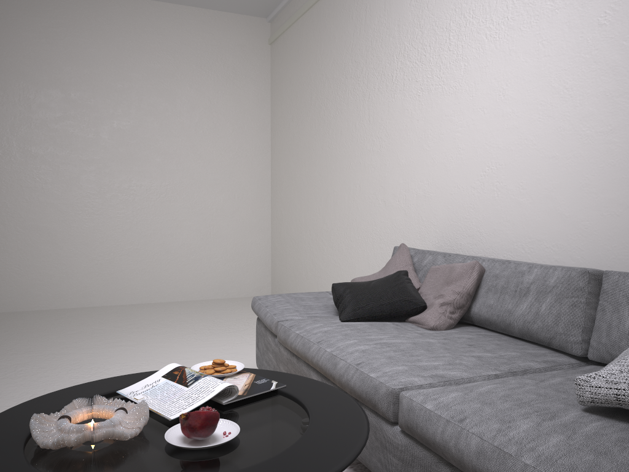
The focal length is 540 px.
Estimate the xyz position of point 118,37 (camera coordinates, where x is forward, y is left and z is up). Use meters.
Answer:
(5.62, 2.25, 2.05)

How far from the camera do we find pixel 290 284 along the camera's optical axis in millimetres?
5820

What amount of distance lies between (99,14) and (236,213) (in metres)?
2.46

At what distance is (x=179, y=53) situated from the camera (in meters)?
5.88

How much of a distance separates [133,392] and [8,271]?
460 centimetres

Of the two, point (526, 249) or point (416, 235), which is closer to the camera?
point (526, 249)

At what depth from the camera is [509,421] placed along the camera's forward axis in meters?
1.32

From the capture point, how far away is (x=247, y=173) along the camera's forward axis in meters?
6.26

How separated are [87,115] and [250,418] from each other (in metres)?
5.06

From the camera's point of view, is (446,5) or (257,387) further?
(446,5)

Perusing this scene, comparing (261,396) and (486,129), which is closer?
(261,396)

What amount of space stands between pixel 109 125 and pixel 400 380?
4.94m

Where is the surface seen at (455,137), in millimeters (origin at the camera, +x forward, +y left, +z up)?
(3197, -700, 583)

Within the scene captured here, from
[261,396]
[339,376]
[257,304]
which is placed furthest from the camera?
[257,304]

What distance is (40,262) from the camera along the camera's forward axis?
5406mm

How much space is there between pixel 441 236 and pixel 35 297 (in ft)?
13.8

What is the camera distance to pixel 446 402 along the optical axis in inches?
58.5

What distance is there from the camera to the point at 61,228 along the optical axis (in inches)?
215

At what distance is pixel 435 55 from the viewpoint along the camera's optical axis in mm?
3363

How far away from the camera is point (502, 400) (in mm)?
1468

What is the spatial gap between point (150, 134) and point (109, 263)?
4.69 ft

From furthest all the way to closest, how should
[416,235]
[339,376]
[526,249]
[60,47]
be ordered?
1. [60,47]
2. [416,235]
3. [526,249]
4. [339,376]

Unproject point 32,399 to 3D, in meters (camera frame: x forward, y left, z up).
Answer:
(1.47, 0.82, -0.44)
